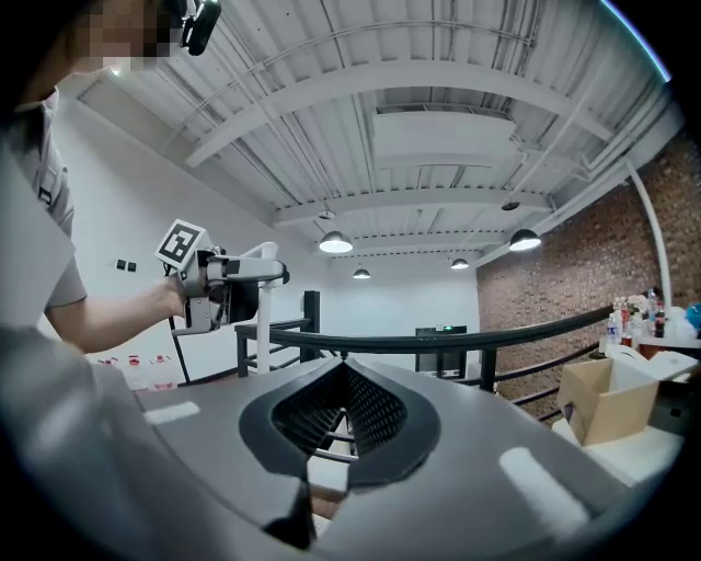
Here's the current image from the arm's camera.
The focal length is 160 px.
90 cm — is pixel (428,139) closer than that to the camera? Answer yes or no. No.
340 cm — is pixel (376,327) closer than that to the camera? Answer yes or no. No.
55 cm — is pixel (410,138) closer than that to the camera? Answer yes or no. No.
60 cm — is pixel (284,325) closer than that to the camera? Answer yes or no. No.
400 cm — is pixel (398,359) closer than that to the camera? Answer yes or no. No.
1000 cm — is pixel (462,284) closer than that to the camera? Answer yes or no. Yes.
